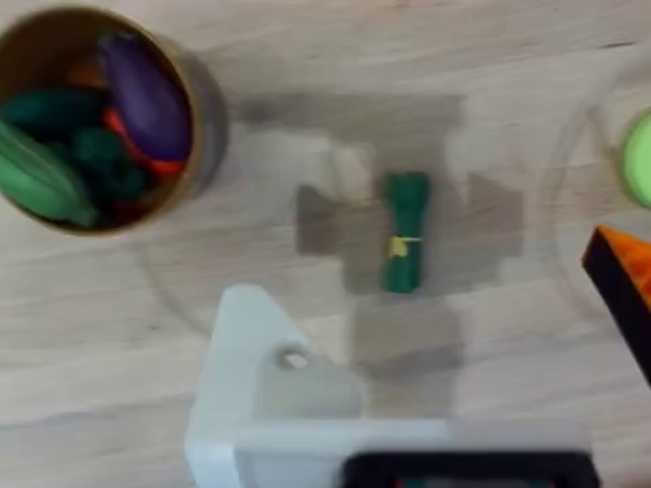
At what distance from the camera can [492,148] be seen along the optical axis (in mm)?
418

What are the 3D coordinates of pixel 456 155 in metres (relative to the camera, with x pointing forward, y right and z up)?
(0.419, 0.113, 0.076)

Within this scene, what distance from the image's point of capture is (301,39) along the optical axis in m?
0.421

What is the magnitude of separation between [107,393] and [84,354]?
0.039m

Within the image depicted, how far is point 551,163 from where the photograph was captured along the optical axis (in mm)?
416

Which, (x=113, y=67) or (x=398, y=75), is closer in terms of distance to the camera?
(x=113, y=67)

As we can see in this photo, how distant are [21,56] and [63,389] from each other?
0.270 meters

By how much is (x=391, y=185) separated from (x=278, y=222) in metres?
0.102

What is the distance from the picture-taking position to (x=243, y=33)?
1.386 ft

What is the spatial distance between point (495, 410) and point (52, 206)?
38.0cm

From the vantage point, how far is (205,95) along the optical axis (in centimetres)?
42.6

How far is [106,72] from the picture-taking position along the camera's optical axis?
13.48 inches

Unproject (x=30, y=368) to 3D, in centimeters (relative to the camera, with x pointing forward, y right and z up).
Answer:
(44.2, -25.4, -10.7)

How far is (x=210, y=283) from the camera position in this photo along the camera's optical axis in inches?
17.03

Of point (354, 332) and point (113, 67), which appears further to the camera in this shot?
point (354, 332)

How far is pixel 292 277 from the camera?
429 millimetres

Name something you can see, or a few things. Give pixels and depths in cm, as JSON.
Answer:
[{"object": "dark green vegetable", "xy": [404, 232], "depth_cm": 40.0}, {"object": "bucket", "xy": [86, 115], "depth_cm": 37.5}]
